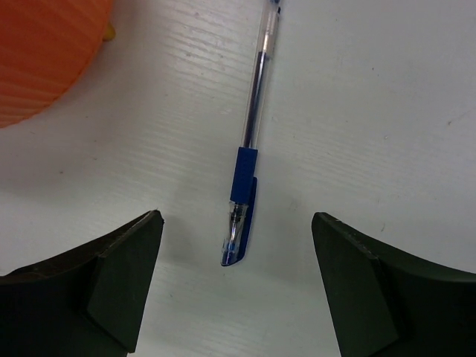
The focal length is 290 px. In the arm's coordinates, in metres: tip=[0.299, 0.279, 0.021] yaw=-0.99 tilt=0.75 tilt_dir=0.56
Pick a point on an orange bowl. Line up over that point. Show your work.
Orange bowl: pixel (50, 37)
Spot straight below the gripper: (235, 213)
Offset right in the image ≈ -0.062 m
Offset up in the image ≈ 0.074 m
Image right, in the arm's axes = (cos(yaw), sin(yaw)) = (cos(-0.99), sin(-0.99)) = (0.549, -0.836)
Image up, in the arm's axes = (-sin(yaw), cos(yaw)) = (0.836, 0.549)
Move = offset right * image right + offset up * image up = -0.062 * (0.549, -0.836) + 0.074 * (0.836, 0.549) = (0.028, 0.092) m
New position = tip + move = (0.299, 0.279) + (0.028, 0.092) = (0.327, 0.371) m
Length of the move = sqrt(0.028^2 + 0.092^2) = 0.096 m
Lined up already (within 0.02 m)? 0.096 >= 0.02, so no
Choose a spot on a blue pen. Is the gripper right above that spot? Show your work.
Blue pen: pixel (243, 187)
Spot straight below the gripper: (235, 213)
Offset right in the image ≈ 0.005 m
Offset up in the image ≈ 0.015 m
Image right, in the arm's axes = (cos(yaw), sin(yaw)) = (cos(-0.99), sin(-0.99)) = (0.549, -0.836)
Image up, in the arm's axes = (-sin(yaw), cos(yaw)) = (0.836, 0.549)
Move = offset right * image right + offset up * image up = 0.005 * (0.549, -0.836) + 0.015 * (0.836, 0.549) = (0.015, 0.004) m
New position = tip + move = (0.299, 0.279) + (0.015, 0.004) = (0.314, 0.283) m
Length of the move = sqrt(0.015^2 + 0.004^2) = 0.016 m
Lined up (within 0.02 m)? 0.016 < 0.02, so yes
